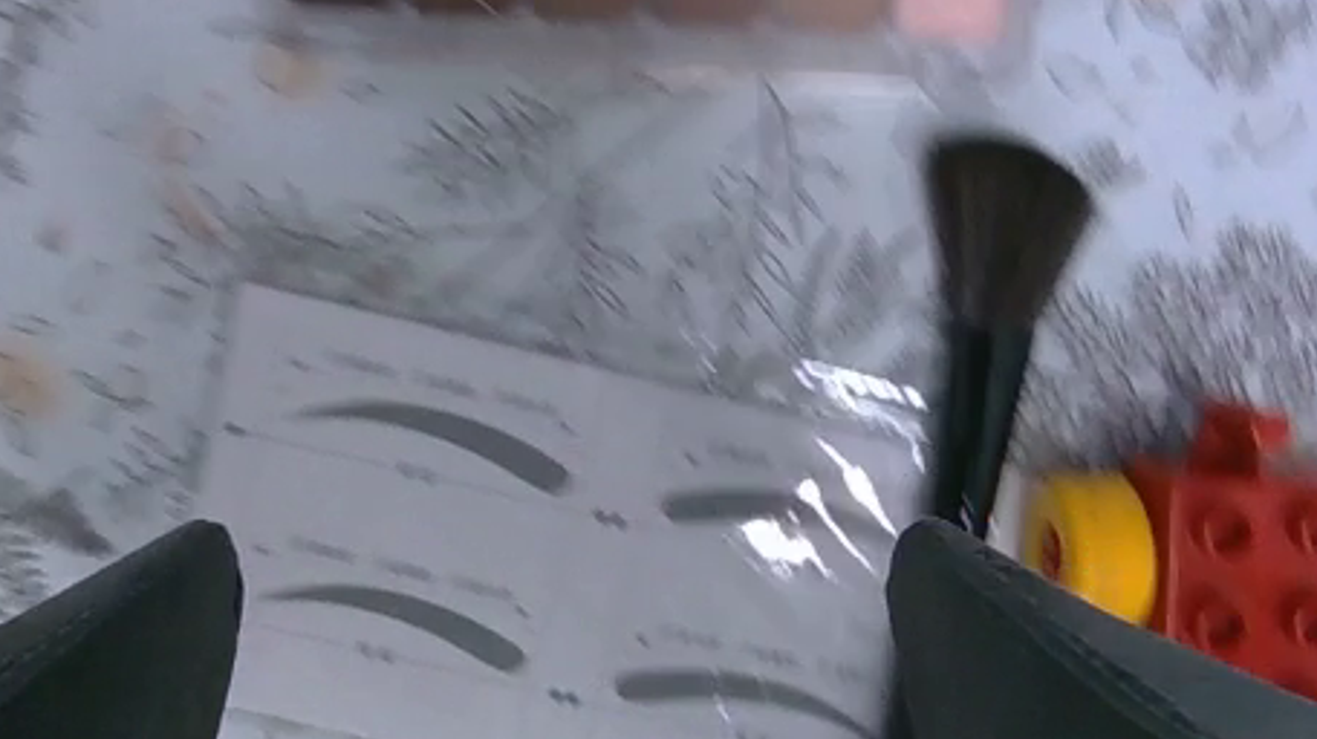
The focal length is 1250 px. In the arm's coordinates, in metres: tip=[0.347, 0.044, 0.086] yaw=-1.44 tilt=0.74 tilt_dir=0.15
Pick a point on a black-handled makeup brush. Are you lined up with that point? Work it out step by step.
Black-handled makeup brush: pixel (1012, 203)
Where the gripper would land if lowered straight down: (576, 435)
Gap right in the picture ≈ 0.076 m
Gap up in the picture ≈ 0.042 m
Picture right, in the arm's axes = (cos(yaw), sin(yaw)) = (cos(-1.44), sin(-1.44)) = (0.130, -0.991)
Picture up, in the arm's axes = (-sin(yaw), cos(yaw)) = (0.991, 0.130)
Move = gap right · picture right + gap up · picture up = 0.076 · (0.130, -0.991) + 0.042 · (0.991, 0.130) = (0.052, -0.070) m
Goal = tip + move = (0.347, 0.044) + (0.052, -0.070) = (0.399, -0.026) m
Distance to move = √(0.052² + (-0.070)²) = 0.087 m
Lined up (within 0.02 m)? 0.087 ≥ 0.02, so no
